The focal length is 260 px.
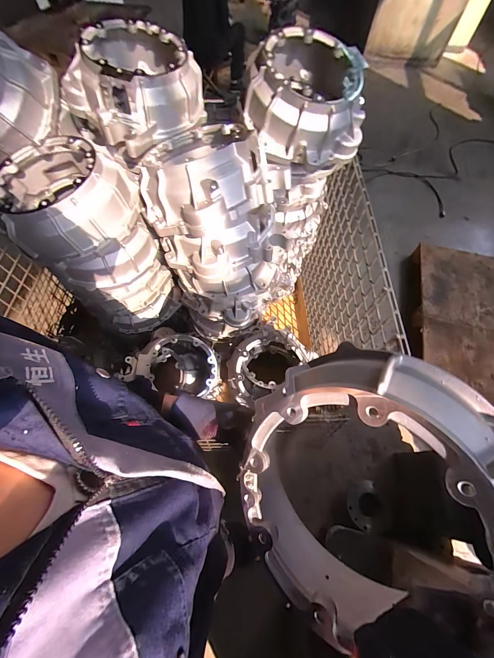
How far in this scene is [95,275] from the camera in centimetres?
68.0

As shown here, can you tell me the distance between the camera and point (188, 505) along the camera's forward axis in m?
0.255

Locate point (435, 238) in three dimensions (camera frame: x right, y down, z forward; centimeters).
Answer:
(142.8, -68.3, 199.8)

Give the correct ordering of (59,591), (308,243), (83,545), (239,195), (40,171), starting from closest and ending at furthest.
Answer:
(59,591)
(83,545)
(239,195)
(40,171)
(308,243)

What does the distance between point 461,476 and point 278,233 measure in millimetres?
631

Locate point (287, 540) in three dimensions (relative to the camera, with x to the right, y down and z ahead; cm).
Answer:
(5.7, 29.4, 36.7)

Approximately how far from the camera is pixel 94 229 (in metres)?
0.584

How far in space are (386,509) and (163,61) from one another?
1668mm

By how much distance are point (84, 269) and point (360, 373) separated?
2.219 ft

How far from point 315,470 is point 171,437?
3.732 feet

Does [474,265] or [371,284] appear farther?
[474,265]

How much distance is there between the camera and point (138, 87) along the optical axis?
58.9cm

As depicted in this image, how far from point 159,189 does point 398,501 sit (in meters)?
1.342

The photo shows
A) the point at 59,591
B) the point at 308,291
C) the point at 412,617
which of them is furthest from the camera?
the point at 308,291

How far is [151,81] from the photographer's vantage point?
586mm

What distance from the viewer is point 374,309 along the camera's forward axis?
605 mm

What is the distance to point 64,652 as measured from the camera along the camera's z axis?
0.440ft

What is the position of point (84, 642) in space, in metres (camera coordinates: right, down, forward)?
(-0.087, 0.168, 0.141)

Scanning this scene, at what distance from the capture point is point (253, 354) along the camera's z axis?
115.8cm

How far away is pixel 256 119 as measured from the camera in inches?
26.95

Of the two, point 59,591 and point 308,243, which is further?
point 308,243

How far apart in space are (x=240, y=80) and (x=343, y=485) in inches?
115.14
